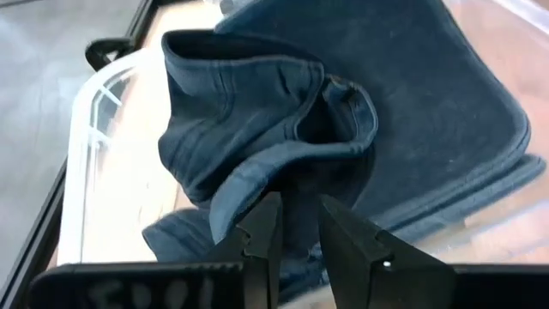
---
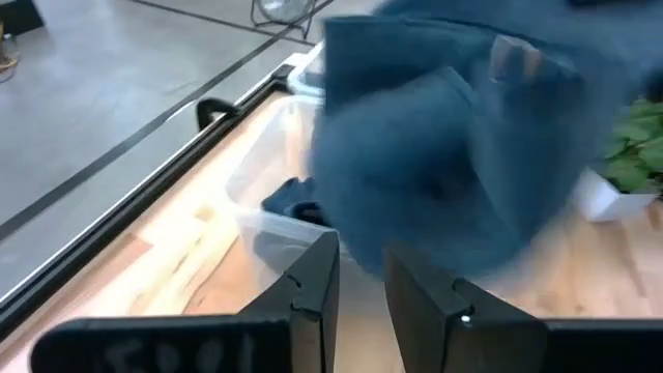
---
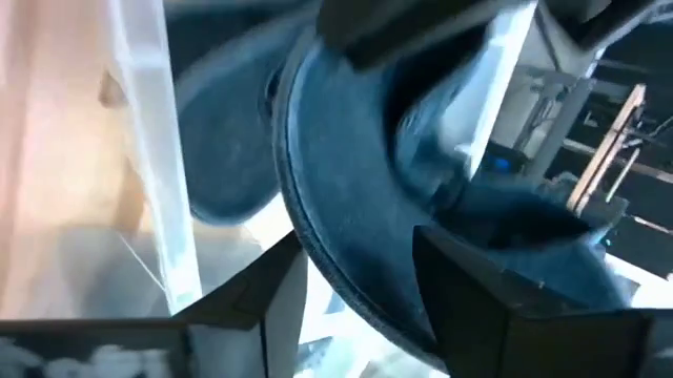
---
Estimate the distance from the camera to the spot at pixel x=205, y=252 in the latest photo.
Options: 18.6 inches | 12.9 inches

12.9 inches

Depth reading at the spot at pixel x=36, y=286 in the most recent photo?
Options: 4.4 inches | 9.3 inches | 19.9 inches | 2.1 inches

9.3 inches

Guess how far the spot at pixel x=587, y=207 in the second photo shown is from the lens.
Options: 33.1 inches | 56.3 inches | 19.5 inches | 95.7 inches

19.5 inches

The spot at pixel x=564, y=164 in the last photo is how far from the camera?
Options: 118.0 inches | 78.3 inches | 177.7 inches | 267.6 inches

118.0 inches

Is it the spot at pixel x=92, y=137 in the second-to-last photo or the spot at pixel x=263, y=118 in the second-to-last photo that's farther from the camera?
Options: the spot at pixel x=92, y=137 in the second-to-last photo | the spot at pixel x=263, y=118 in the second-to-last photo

the spot at pixel x=92, y=137 in the second-to-last photo

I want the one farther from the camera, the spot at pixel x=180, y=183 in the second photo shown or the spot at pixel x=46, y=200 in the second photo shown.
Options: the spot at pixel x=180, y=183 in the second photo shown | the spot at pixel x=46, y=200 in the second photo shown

the spot at pixel x=46, y=200 in the second photo shown

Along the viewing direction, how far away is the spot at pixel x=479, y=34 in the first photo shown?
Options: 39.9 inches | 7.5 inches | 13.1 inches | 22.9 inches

13.1 inches

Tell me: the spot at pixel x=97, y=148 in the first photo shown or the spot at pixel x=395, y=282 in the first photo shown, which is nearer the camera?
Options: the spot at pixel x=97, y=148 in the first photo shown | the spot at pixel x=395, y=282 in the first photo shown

the spot at pixel x=395, y=282 in the first photo shown

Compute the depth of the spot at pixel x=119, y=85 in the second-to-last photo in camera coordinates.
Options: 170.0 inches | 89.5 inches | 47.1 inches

89.5 inches

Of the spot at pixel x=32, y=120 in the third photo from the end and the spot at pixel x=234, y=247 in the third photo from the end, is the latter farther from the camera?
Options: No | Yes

No

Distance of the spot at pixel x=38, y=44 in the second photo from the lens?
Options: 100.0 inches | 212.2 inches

100.0 inches

